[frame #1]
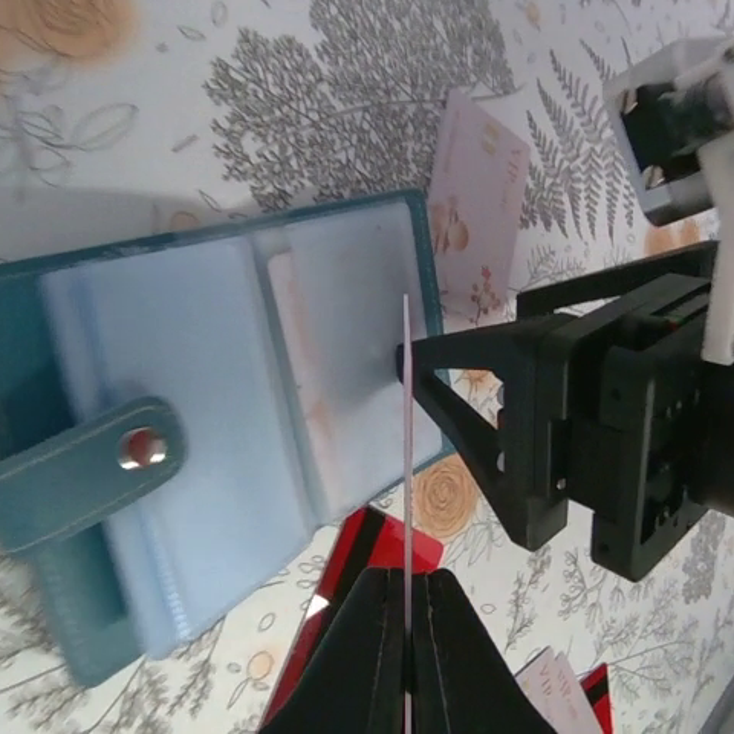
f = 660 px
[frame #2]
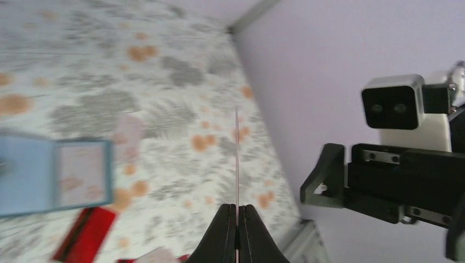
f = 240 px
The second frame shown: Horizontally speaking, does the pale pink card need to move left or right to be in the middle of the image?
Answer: Right.
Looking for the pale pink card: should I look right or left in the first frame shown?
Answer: Right.
